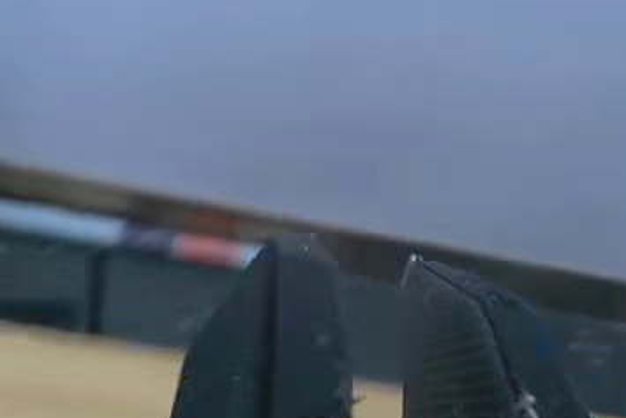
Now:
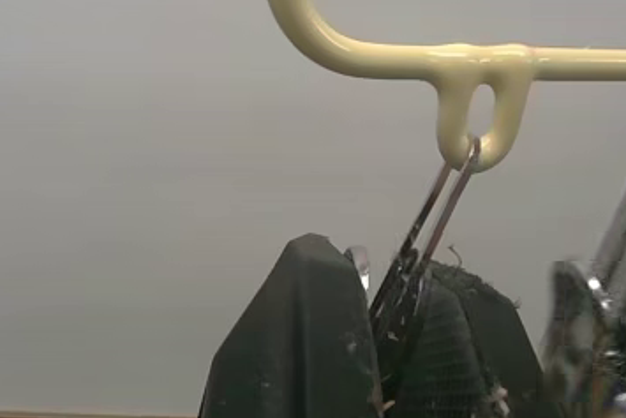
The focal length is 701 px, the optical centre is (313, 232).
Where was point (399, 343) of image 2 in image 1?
on the gripper
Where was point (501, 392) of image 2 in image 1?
on the gripper
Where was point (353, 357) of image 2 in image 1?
on the gripper
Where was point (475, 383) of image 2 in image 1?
on the gripper
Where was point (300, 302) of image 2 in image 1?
on the gripper
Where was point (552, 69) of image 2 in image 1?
moved
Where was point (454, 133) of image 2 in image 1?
moved
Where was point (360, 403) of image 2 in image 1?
on the gripper
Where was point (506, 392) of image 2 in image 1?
on the gripper
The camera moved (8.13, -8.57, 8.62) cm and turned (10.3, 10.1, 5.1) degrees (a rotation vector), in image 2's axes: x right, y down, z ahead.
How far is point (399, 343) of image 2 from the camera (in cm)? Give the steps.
Same point in image 1: it moves with the camera, so can't triangulate
Depth by eye ~ 8.5 cm
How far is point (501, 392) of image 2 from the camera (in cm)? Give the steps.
Same point in image 1: it moves with the camera, so can't triangulate
Depth by eye ~ 6.8 cm
